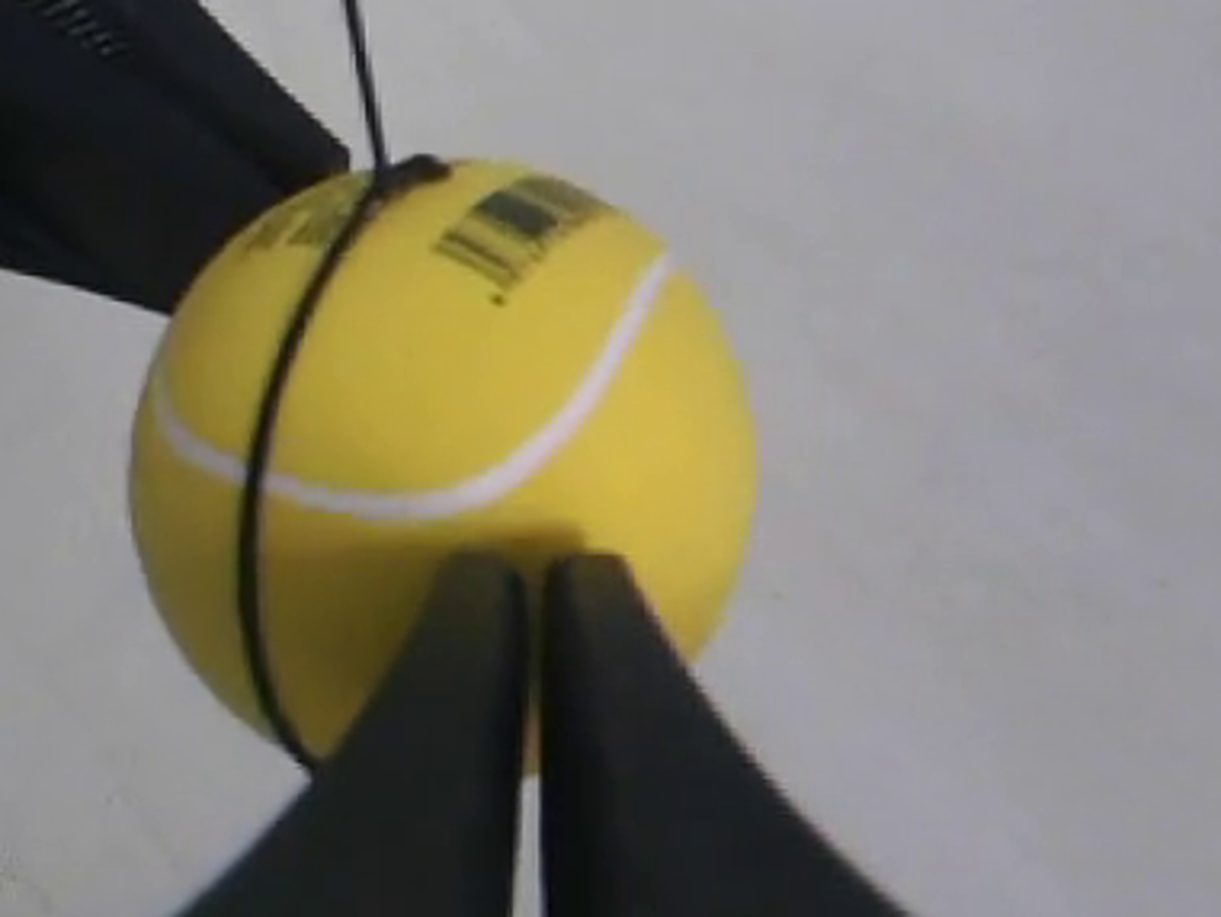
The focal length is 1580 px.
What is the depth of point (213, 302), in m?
0.123
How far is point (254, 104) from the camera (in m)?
0.157
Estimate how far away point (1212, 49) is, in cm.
48.5
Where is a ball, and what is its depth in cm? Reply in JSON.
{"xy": [443, 437], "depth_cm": 11.1}
